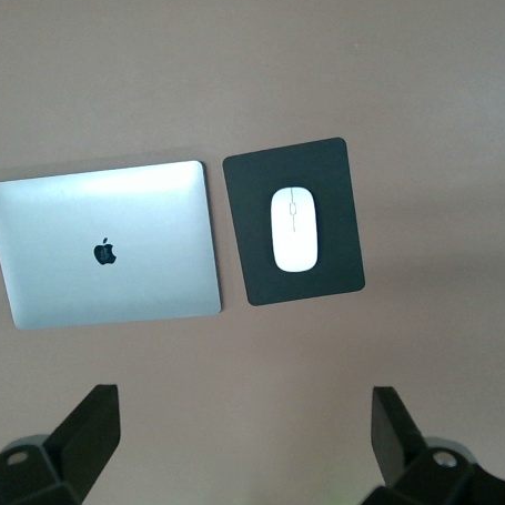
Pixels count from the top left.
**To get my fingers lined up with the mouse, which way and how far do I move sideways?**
Right: 3.9 cm.

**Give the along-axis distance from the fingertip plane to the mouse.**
About 40.6 cm.

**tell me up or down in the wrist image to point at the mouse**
Up.

